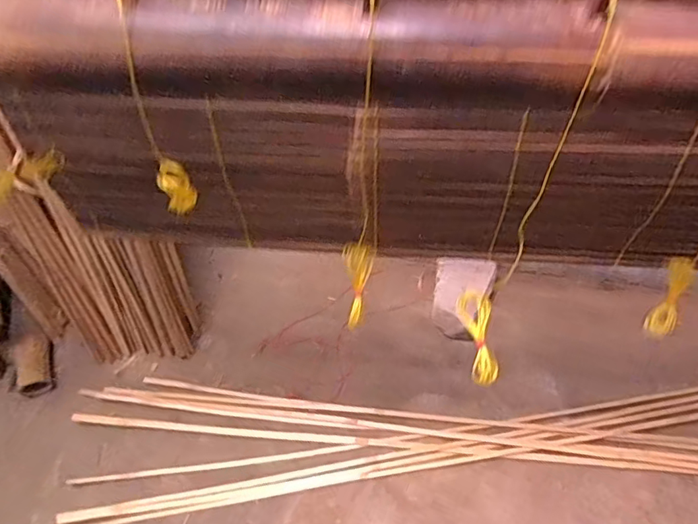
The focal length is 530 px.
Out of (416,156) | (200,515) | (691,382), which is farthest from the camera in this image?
(691,382)

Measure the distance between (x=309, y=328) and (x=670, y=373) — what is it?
79.8 centimetres

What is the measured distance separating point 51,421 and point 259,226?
785 millimetres

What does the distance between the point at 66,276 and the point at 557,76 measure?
3.407ft

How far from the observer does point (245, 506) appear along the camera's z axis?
1.016 meters

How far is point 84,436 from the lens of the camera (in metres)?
1.090

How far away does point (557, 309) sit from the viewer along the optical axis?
4.045 feet

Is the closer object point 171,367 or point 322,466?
point 322,466

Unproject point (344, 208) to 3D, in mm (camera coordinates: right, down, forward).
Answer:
(-6, -61, 612)

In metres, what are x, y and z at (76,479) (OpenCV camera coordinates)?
(-0.537, 0.428, 1.045)

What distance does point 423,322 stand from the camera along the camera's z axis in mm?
1230

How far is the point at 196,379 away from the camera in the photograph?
1153mm

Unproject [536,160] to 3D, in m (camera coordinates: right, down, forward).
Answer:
(0.185, -0.100, 0.522)

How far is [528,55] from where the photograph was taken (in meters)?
0.340

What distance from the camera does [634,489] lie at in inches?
39.48

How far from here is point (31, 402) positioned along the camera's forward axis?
3.714ft

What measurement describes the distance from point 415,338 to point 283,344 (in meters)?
0.304

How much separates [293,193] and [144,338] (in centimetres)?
73.1

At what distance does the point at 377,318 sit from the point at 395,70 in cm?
93.6

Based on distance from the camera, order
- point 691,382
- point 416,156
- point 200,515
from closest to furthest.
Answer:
point 416,156, point 200,515, point 691,382

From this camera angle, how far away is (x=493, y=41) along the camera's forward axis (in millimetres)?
344

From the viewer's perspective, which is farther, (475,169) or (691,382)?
(691,382)
